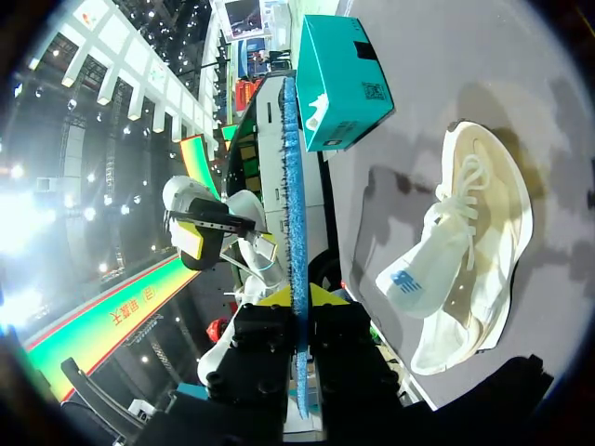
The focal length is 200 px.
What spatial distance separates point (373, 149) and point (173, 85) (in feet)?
25.945

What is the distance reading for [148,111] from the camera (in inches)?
162.61

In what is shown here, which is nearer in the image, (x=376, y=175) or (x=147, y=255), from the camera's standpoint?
(x=376, y=175)

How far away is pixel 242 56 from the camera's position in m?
5.170

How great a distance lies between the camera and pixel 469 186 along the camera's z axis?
12.1 cm

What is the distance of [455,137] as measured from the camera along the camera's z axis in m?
0.145

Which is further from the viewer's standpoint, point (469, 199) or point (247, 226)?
point (247, 226)

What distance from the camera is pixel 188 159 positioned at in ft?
19.105

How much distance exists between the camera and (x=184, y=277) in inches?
210.56

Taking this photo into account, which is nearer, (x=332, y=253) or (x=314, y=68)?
(x=314, y=68)

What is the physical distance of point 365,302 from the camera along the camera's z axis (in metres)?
0.665

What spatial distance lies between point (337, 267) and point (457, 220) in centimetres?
267.8

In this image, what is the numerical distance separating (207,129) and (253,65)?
2.931m

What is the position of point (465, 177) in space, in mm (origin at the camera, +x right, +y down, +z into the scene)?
(141, -31, 124)

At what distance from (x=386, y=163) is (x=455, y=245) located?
0.321m

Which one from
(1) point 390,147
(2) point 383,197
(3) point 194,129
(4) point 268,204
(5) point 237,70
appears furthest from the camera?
(3) point 194,129

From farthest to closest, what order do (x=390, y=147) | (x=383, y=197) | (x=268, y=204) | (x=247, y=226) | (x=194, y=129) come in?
1. (x=194, y=129)
2. (x=268, y=204)
3. (x=383, y=197)
4. (x=390, y=147)
5. (x=247, y=226)

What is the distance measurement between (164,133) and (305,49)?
6793 mm

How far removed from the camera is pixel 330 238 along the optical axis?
106.97 inches

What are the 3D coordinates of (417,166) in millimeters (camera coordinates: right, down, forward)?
(205, -83, 298)

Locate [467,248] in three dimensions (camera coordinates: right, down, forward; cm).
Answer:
(13.7, 2.9, 11.9)

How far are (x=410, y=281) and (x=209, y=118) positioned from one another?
26.673 feet

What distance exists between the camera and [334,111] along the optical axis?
1.118 ft
